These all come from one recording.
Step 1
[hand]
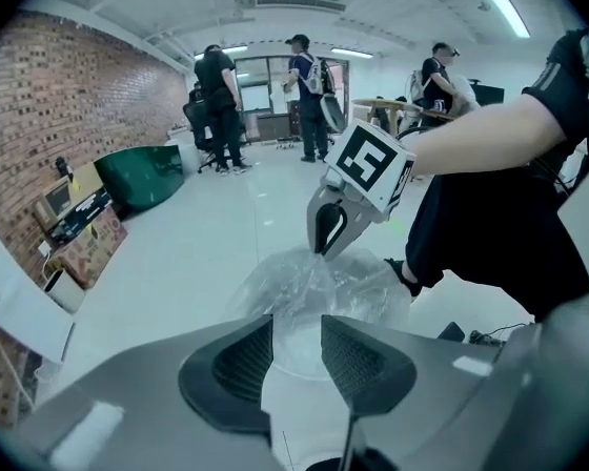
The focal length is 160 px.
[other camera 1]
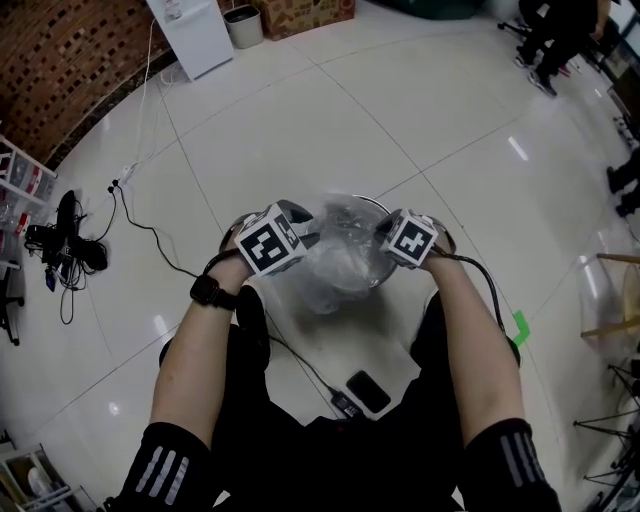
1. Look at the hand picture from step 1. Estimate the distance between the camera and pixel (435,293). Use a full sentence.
Seen from the camera, pixel (435,293) lies at a depth of 0.51 m.
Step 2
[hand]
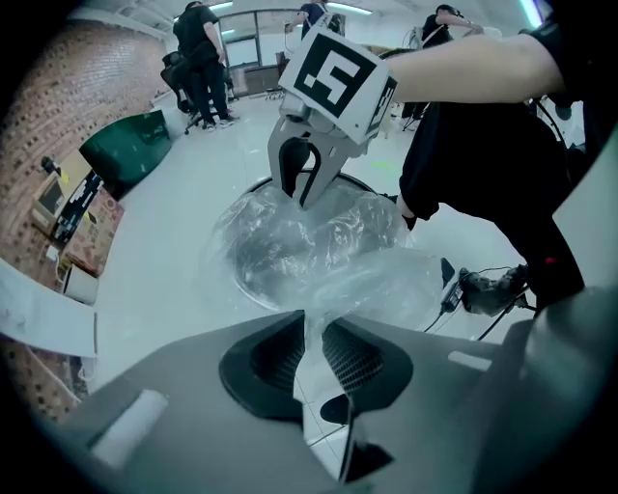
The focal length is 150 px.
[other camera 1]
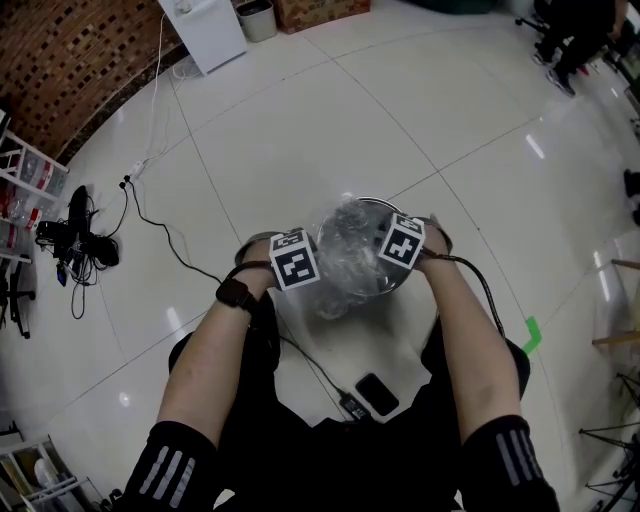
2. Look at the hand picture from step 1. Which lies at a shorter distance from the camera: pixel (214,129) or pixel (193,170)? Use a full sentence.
Of pixel (214,129) and pixel (193,170), the camera is closer to pixel (214,129).
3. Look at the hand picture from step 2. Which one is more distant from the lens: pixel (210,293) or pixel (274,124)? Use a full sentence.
Of pixel (210,293) and pixel (274,124), the one sitting further away is pixel (274,124).
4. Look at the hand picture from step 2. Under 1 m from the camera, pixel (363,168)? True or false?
True.
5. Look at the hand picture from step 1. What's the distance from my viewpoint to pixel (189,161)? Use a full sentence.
The camera sees pixel (189,161) at a depth of 2.06 m.
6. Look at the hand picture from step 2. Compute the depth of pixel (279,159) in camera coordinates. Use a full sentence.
The depth at pixel (279,159) is 0.17 m.
